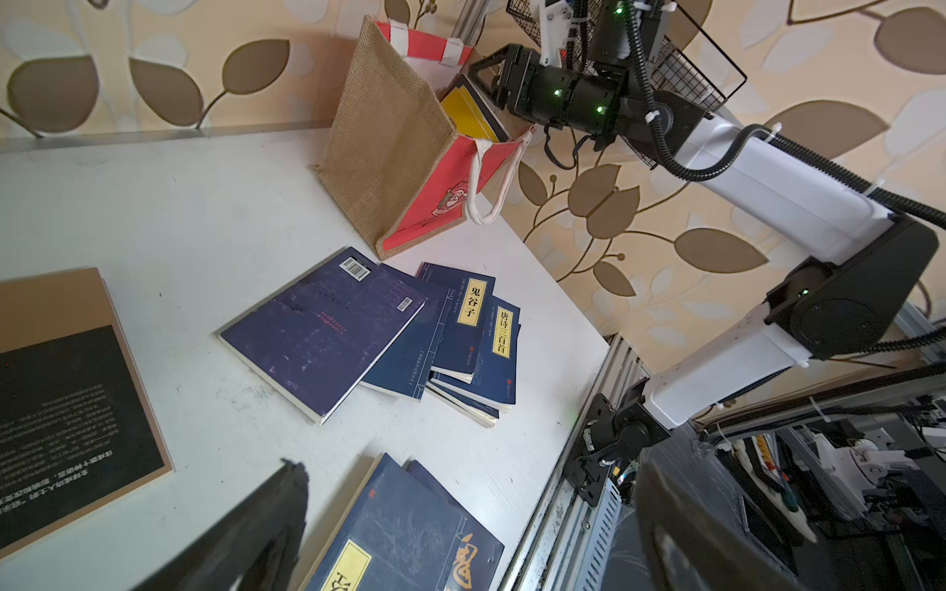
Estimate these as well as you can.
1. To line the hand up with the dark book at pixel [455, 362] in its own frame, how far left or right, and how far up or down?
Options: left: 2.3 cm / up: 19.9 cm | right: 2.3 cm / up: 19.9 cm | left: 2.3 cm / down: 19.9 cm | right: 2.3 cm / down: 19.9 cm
left: 2.3 cm / down: 19.9 cm
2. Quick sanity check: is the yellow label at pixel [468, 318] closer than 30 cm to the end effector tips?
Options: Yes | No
No
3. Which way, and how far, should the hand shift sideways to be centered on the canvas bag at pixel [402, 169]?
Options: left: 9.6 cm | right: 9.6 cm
left: 9.6 cm
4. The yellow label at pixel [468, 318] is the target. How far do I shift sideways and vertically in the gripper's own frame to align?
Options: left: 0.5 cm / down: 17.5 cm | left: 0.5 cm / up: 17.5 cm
left: 0.5 cm / down: 17.5 cm
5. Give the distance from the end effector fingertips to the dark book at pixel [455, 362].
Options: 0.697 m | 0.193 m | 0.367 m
0.367 m
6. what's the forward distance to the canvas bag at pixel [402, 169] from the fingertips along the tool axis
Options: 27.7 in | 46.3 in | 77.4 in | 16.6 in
16.6 in
